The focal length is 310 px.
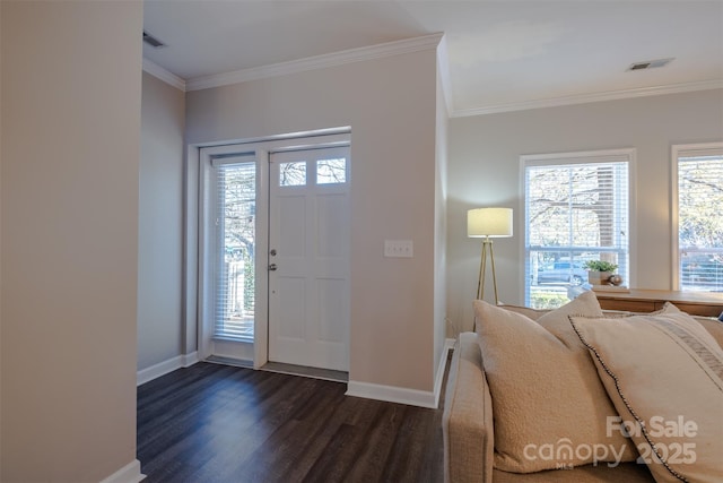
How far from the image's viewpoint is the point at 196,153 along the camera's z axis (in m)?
3.05

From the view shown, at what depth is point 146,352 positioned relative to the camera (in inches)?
104

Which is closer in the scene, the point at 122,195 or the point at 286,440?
the point at 122,195

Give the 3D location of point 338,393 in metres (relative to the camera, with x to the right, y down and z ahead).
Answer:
(-0.18, 1.21, 2.44)

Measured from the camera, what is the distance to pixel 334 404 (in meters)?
2.28

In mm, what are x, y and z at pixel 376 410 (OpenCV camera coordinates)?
(110, 1212, 2207)

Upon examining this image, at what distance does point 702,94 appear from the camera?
2889mm

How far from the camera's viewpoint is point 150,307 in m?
2.68

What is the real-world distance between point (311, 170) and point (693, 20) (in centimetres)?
297

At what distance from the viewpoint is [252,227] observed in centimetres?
300

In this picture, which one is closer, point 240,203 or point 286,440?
point 286,440

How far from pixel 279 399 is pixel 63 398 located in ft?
4.34

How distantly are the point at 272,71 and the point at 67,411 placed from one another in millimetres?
2659

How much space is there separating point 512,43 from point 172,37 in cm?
260

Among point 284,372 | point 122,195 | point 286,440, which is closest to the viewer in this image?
point 122,195

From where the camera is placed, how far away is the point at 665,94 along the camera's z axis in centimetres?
296

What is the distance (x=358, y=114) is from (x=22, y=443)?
8.33 ft

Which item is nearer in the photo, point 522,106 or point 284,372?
point 284,372

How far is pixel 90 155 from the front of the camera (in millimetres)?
1405

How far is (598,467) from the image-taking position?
0.92 metres

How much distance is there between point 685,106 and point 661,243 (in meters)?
1.32

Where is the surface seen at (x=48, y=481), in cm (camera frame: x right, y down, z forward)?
(-128, 98, 125)

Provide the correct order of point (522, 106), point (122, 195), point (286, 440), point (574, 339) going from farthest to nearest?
point (522, 106) > point (286, 440) > point (122, 195) > point (574, 339)
